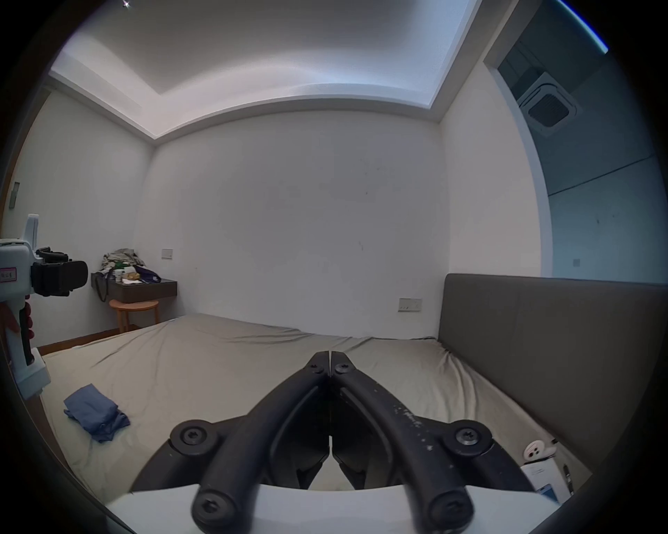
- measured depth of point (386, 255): 53.6 inches
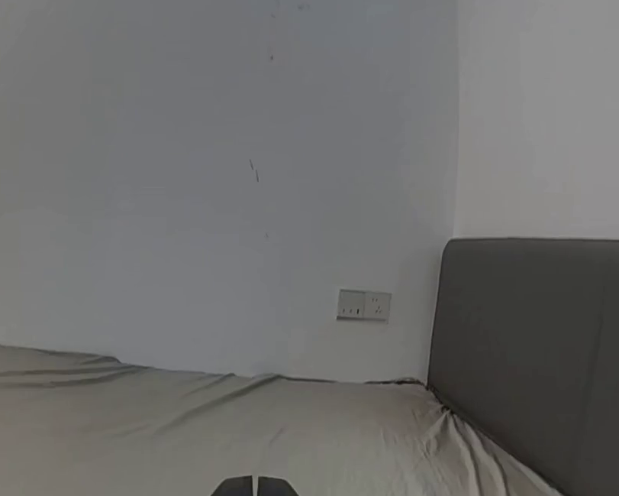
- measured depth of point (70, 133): 49.2 inches
